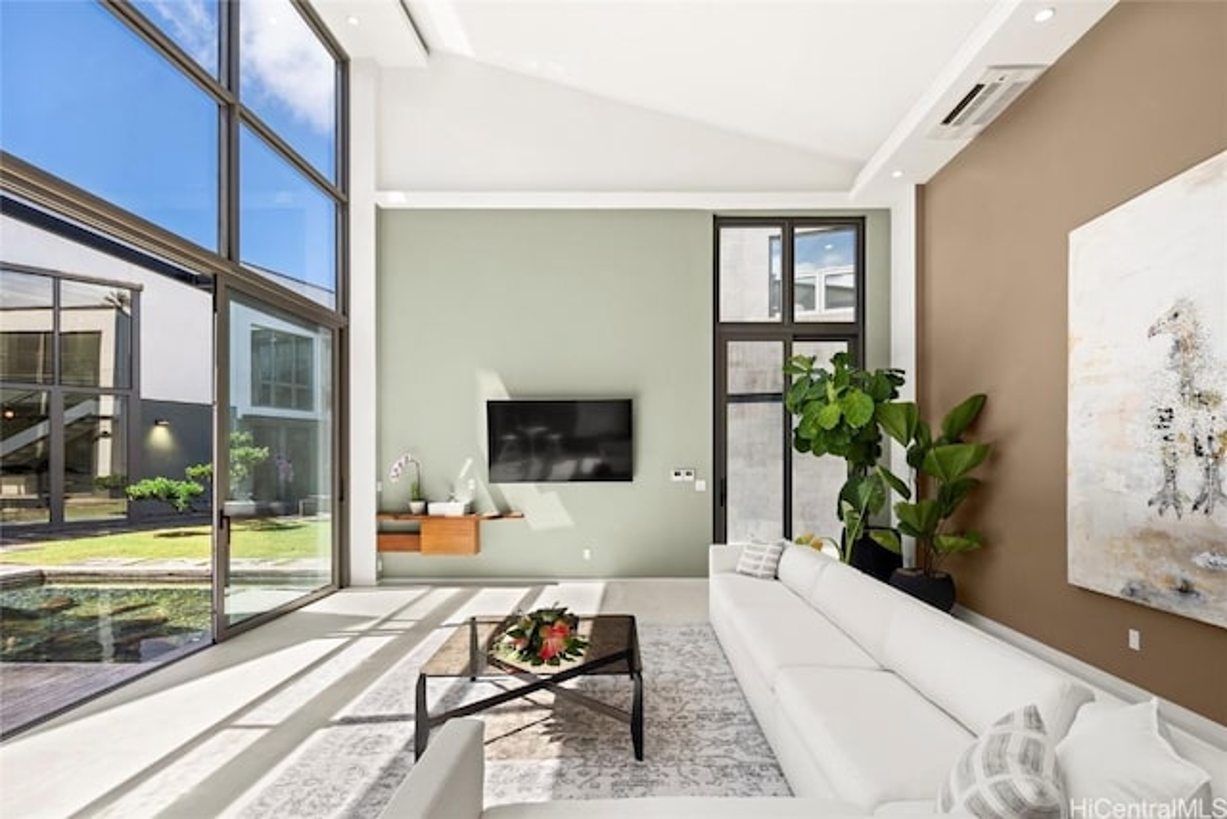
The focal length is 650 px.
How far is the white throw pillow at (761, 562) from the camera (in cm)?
438.7
